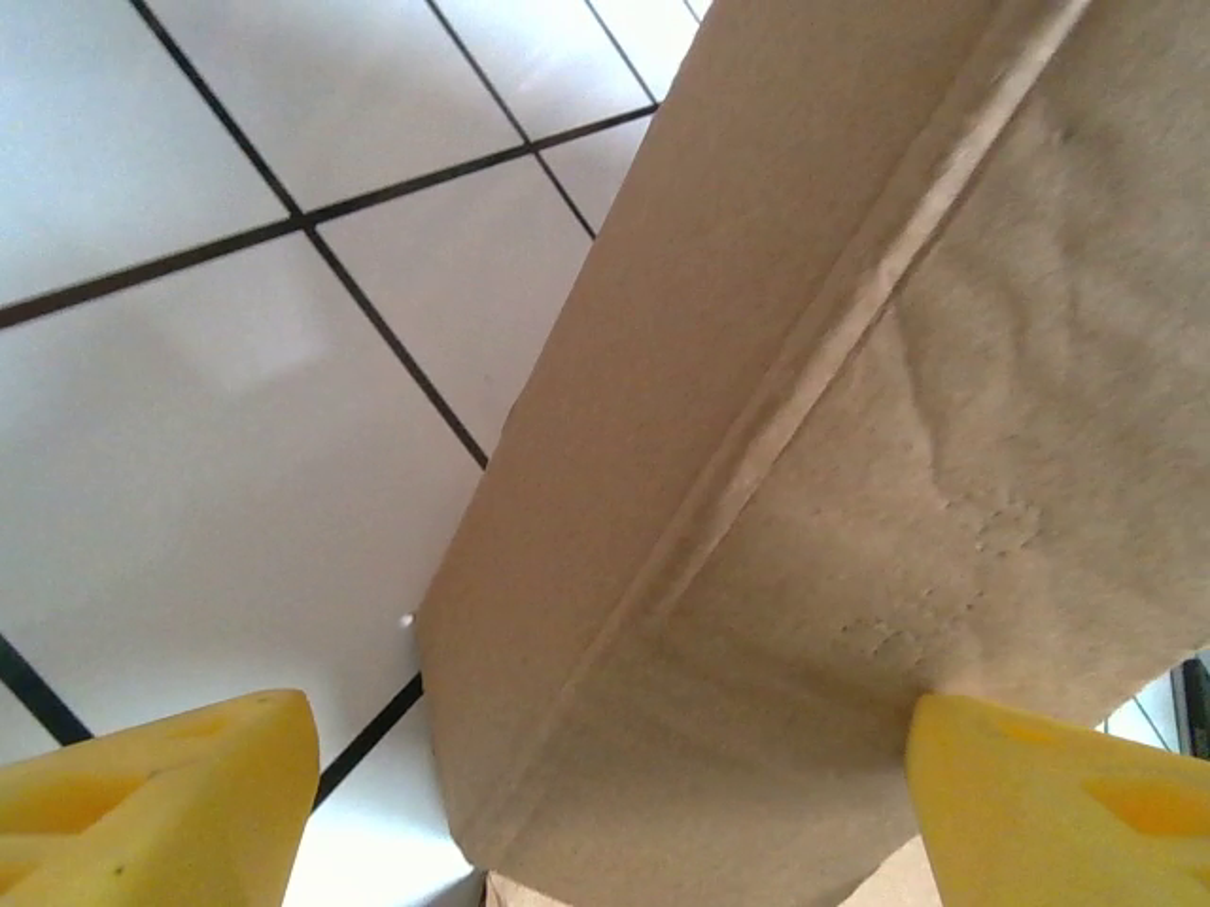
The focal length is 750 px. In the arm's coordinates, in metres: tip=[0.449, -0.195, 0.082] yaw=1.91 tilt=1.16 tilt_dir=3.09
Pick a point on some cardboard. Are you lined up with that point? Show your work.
Cardboard: pixel (855, 444)
Where the gripper would land, going straight down: (594, 734)
Gap right in the image ≈ -0.005 m (measured parallel to the ground, though from here the point appears right of the landing spot)
Gap up in the image ≈ 0.020 m
Image right, in the arm's axes = (cos(yaw), sin(yaw)) = (cos(1.91), sin(1.91)) = (-0.333, 0.943)
Image up, in the arm's axes = (-sin(yaw), cos(yaw)) = (-0.943, -0.333)
Move = gap right × image right + gap up × image up = -0.005 × (-0.333, 0.943) + 0.020 × (-0.943, -0.333) = (-0.017, -0.011) m
New position = tip + move = (0.449, -0.195) + (-0.017, -0.011) = (0.432, -0.206) m
Length of the move = √((-0.017)² + (-0.011)²) = 0.02025 m
Lined up (within 0.02 m)? 0.02025 ≥ 0.02, so no
